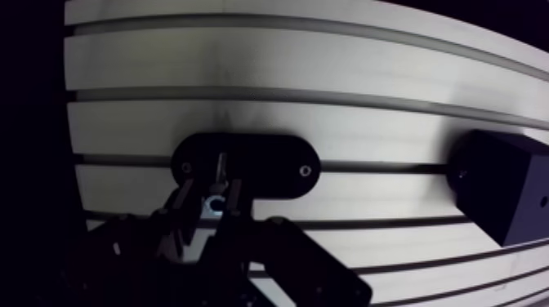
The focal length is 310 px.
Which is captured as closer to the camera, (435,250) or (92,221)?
(92,221)

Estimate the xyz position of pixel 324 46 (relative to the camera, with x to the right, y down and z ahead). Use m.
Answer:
(0.036, -0.079, 0.200)

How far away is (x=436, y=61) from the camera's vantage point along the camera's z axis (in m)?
0.206

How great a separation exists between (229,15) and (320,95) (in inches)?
3.35

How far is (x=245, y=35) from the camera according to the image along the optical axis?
0.195m

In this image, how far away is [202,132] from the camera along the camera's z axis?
0.704 ft

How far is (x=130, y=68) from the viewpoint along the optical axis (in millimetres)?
196

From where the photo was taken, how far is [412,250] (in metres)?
0.262

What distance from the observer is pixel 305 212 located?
0.241 meters

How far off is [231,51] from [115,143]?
4.28 inches

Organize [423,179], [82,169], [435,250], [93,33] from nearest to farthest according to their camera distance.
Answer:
[93,33] < [82,169] < [423,179] < [435,250]

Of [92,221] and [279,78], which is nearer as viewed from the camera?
[279,78]

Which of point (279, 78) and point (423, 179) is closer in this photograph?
point (279, 78)

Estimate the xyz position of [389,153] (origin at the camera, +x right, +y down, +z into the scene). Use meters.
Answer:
(0.090, -0.007, 0.229)

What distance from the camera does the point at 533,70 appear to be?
0.218 metres

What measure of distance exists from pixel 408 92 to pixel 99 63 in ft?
0.746

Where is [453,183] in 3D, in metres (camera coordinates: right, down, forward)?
(0.153, 0.018, 0.232)

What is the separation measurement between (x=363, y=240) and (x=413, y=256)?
0.203 ft

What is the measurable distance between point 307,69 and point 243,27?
0.052 meters

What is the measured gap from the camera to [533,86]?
215 mm

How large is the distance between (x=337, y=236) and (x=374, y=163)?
2.63 inches

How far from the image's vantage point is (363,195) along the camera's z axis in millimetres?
239

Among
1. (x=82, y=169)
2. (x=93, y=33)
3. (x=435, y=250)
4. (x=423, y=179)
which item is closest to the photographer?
(x=93, y=33)
